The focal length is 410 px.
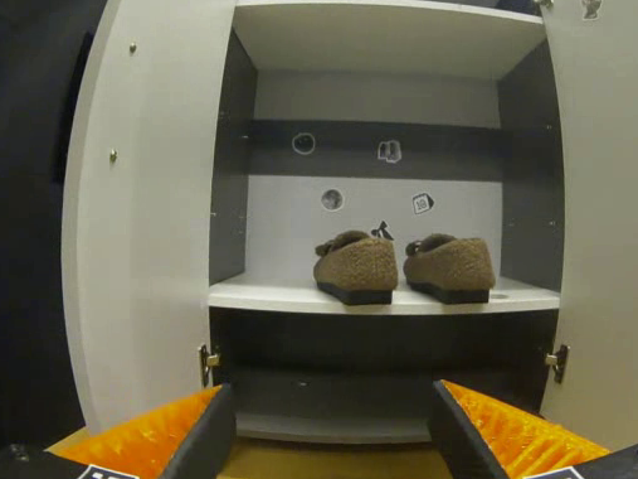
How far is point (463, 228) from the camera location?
0.77 metres

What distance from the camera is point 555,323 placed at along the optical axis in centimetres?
45.0

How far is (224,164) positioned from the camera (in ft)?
1.99

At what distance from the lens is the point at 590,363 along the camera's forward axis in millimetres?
352

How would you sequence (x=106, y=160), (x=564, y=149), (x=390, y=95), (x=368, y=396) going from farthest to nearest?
(x=390, y=95) > (x=368, y=396) > (x=564, y=149) > (x=106, y=160)

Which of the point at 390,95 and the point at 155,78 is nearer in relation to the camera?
the point at 155,78

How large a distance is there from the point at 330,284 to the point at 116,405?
32.4 centimetres

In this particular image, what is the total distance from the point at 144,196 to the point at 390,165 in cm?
53.9

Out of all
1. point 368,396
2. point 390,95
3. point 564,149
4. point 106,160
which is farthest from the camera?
point 390,95

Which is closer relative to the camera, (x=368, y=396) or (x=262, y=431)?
(x=262, y=431)

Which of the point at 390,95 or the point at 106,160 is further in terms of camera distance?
the point at 390,95

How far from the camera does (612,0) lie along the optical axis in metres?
0.27

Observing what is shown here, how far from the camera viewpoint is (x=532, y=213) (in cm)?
59.6

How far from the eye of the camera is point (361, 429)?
45.8 centimetres

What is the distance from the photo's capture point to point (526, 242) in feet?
2.04

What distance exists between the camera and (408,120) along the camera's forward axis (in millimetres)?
743

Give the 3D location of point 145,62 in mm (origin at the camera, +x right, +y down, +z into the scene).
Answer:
(-147, -162, 280)

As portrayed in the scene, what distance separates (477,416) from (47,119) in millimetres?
1080

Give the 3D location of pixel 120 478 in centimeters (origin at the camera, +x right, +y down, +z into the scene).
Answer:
(-5.0, 6.7, 7.3)

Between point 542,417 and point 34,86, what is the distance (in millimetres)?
1246

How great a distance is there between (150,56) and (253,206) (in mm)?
495

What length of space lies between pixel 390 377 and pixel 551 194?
1.384 ft

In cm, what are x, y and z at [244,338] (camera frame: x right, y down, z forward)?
(-13.6, 20.4, 70.2)
